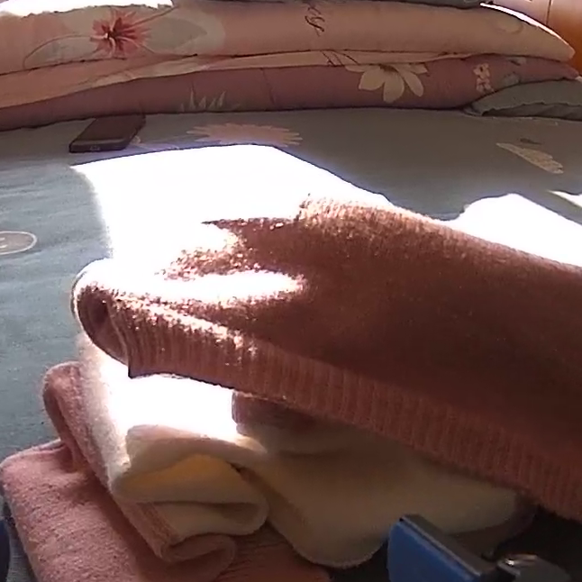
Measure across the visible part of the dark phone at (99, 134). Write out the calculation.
Actual size ≈ 8.9 cm
Edge pixels: (74, 137), (140, 131)
Size in pixels = √((140 − 74)² + (137 − 131)²) = 66 px
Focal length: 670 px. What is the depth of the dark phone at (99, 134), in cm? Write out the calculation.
Depth = focal length × actual size / size in pixels = 670 × 8.9 / 66 = 90.3 cm
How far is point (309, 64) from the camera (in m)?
1.02
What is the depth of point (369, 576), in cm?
25.4
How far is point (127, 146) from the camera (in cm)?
83.1
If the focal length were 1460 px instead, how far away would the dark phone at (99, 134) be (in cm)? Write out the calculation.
Depth = focal length × actual size / size in pixels = 1460 × 8.9 / 66 = 196.9 cm
